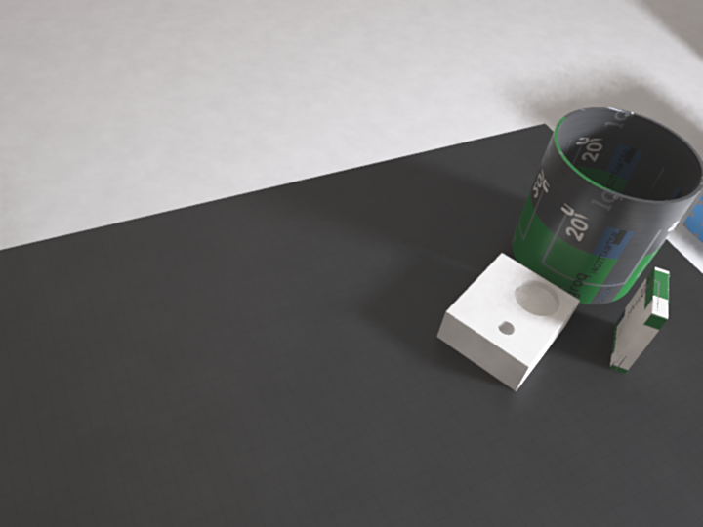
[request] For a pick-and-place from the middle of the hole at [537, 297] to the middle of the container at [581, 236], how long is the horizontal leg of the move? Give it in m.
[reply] 0.116 m
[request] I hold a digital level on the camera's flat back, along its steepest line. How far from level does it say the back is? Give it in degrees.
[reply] 42°
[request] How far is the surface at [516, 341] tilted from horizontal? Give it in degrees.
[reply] 0°
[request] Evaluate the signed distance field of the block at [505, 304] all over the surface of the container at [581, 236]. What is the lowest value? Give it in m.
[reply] 0.024 m
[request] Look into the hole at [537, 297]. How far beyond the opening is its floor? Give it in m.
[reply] 0.007 m
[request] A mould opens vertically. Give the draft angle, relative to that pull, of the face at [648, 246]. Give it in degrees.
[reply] 1°
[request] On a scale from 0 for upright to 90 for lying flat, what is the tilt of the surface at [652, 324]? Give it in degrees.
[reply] 0°
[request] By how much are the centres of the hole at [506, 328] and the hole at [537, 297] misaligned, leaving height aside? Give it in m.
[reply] 0.050 m
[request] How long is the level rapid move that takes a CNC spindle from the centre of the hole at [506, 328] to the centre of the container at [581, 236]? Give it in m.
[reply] 0.166 m
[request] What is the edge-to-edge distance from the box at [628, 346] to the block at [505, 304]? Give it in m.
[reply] 0.046 m
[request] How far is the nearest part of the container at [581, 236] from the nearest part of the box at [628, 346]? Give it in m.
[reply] 0.022 m
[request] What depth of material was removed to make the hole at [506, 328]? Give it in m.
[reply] 0.012 m
